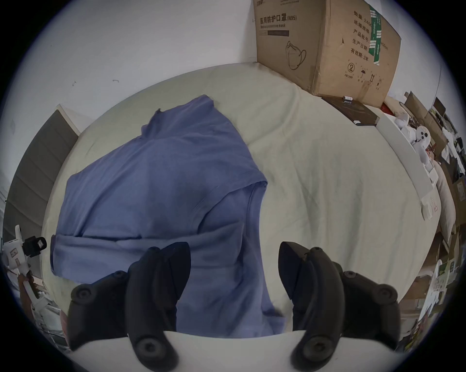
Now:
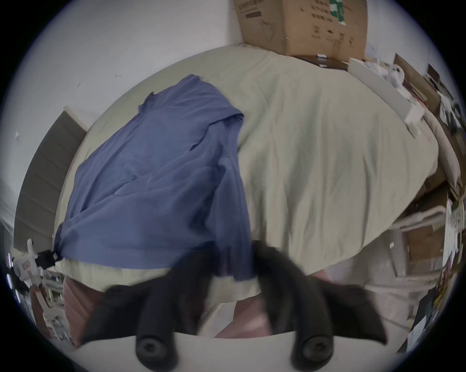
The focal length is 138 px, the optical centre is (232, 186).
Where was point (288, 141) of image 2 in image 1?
hidden
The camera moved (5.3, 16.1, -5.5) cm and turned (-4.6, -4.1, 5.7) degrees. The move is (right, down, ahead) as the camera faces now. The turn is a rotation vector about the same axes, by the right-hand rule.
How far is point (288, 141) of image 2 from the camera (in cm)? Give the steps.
Same point in image 1: hidden, so can't triangulate
Depth by eye ≈ 17.2 cm
